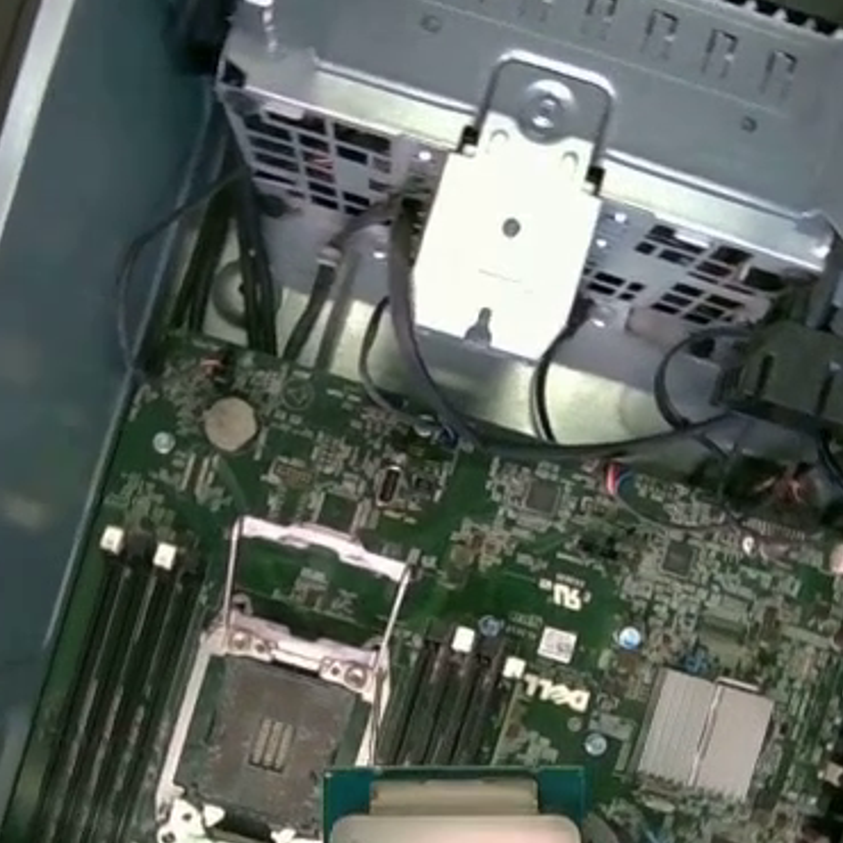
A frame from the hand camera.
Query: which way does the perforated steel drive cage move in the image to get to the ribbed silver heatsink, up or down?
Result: down
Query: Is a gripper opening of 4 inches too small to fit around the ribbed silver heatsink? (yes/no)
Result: no
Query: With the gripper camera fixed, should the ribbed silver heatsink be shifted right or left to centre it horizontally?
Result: left
